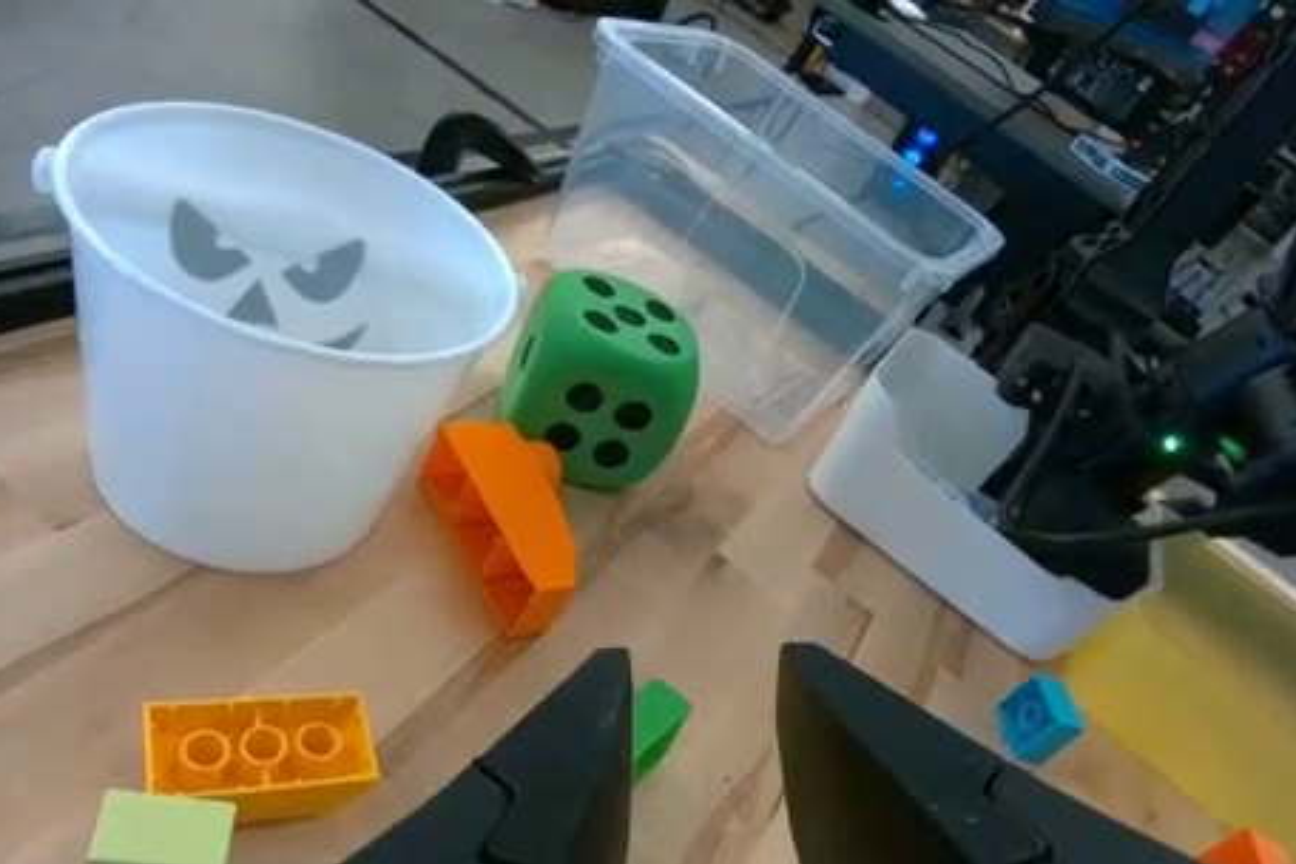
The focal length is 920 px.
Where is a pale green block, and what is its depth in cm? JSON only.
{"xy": [160, 834], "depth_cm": 23.5}
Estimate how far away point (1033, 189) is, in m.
1.071
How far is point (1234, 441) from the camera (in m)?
0.434
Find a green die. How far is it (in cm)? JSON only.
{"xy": [603, 370], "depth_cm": 41.7}
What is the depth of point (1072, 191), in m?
1.043
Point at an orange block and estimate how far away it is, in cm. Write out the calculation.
Position in the image: (490, 473)
Opposite edges: (459, 547), (555, 492)
Apparent size = √((555 - 459)² + (547 - 492)²) = 111 px
True size ≈ 4.7 cm
Depth = focal length × true size / apparent size = 920 × 4.7 / 111 = 39.0 cm
